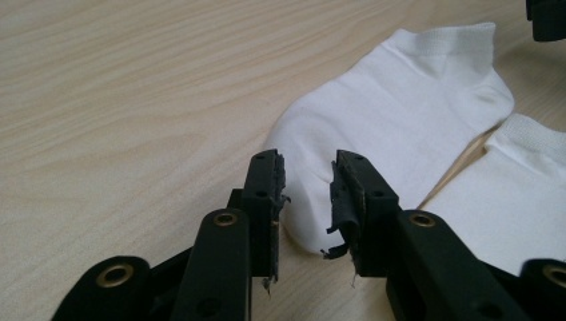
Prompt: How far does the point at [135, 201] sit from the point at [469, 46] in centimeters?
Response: 21.1 cm

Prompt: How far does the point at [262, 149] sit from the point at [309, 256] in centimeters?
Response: 5.5 cm

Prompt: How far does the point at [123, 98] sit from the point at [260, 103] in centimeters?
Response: 6.9 cm

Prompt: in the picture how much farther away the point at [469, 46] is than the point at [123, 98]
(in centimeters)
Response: 3.9 cm

